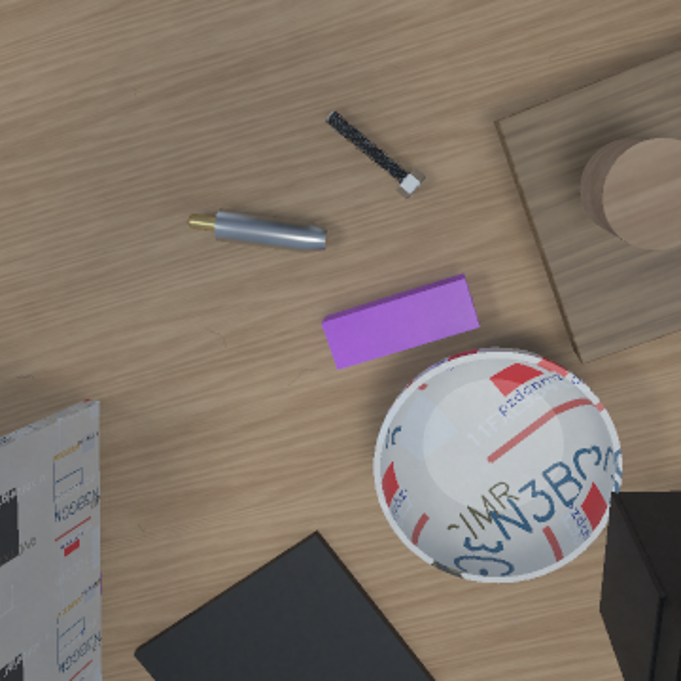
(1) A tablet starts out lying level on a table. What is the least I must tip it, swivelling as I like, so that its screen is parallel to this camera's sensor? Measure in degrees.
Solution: 15°
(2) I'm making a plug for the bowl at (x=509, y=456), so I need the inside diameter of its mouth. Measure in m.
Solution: 0.082 metres
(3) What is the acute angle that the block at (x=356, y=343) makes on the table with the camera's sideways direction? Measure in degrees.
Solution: 19°
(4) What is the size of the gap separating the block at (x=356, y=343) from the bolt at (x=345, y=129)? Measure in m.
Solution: 0.032 metres
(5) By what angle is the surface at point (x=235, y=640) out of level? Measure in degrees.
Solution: 0°
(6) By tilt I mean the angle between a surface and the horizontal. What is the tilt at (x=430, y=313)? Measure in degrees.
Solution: 0°
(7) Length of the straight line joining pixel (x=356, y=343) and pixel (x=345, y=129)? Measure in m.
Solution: 0.076 metres
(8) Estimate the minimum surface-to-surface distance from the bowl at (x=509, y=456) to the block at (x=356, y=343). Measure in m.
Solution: 0.008 metres
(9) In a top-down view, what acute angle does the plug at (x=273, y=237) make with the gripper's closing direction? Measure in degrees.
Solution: 8°
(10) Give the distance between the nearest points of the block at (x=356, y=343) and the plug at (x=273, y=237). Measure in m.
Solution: 0.024 metres
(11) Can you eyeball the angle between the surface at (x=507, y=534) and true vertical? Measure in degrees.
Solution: 45°
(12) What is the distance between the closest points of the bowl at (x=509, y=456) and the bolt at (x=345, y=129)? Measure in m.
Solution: 0.058 metres
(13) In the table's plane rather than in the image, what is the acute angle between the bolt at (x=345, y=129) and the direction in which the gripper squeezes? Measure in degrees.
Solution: 39°
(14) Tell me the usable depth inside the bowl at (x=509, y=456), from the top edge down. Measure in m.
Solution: 0.025 metres
